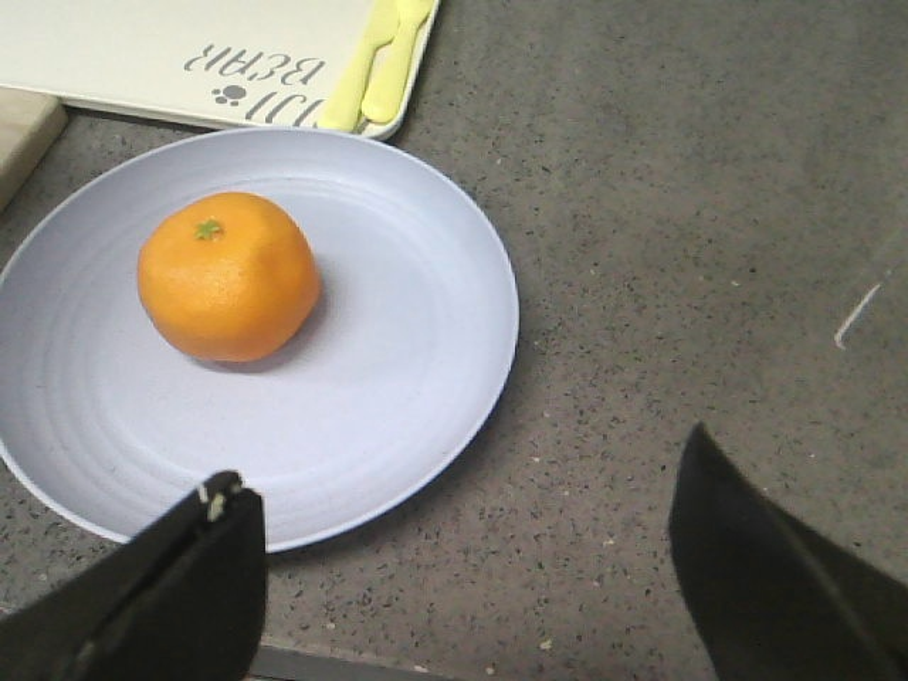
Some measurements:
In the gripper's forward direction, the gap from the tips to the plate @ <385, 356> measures 20.1 centimetres.
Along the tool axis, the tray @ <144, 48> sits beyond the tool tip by 38.8 centimetres.
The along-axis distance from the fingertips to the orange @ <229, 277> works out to 17.1 centimetres.
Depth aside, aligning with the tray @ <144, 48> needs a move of 20.3 centimetres left and 7.8 centimetres up.
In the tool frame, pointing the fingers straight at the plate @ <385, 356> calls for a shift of 3.5 centimetres left and 5.8 centimetres down.
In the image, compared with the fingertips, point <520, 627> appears lower.
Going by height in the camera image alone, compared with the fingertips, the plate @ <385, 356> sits higher.
